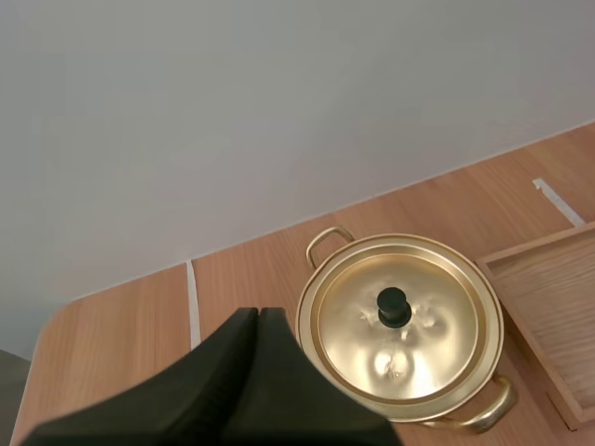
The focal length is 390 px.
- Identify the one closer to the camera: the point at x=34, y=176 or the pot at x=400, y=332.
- That would be the pot at x=400, y=332.
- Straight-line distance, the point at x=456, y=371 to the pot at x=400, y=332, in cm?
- ~4.9 centimeters
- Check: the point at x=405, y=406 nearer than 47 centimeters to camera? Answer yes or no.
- yes
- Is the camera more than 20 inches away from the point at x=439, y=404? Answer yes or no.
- no
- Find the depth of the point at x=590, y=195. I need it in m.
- Approximately 0.434 meters.
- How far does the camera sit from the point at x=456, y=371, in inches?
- About 11.4 inches from the camera.
